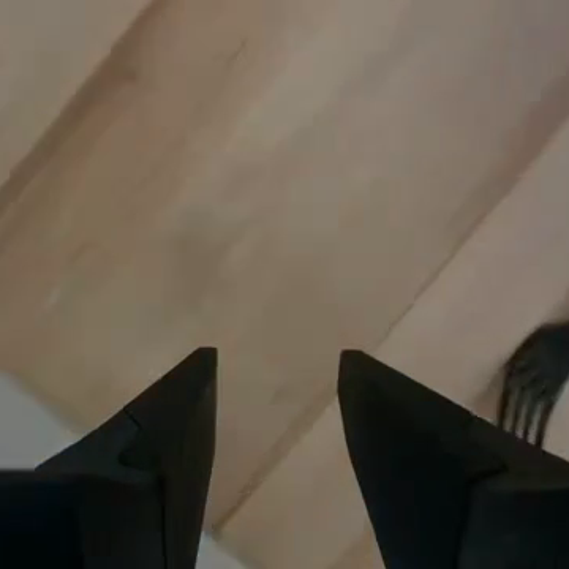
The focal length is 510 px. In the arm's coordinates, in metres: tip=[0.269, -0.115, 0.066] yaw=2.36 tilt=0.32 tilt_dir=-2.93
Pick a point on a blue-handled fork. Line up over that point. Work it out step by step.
Blue-handled fork: at (541, 364)
Where the gripper would land: (231, 325)
Offset right in the image: about 0.122 m
Offset up in the image: about -0.018 m
Image right, in the arm's axes = (cos(yaw), sin(yaw)) = (cos(2.36), sin(2.36)) = (-0.710, 0.704)
Image up, in the arm's axes = (-sin(yaw), cos(yaw)) = (-0.704, -0.710)
Move = offset right * image right + offset up * image up = 0.122 * (-0.710, 0.704) + (-0.018) * (-0.704, -0.710) = (-0.074, 0.099) m
New position = tip + move = (0.269, -0.115) + (-0.074, 0.099) = (0.195, -0.016) m
Length of the move = sqrt((-0.074)^2 + 0.099^2) = 0.124 m
Lined up before the move (within 0.02 m)? 0.124 >= 0.02, so no
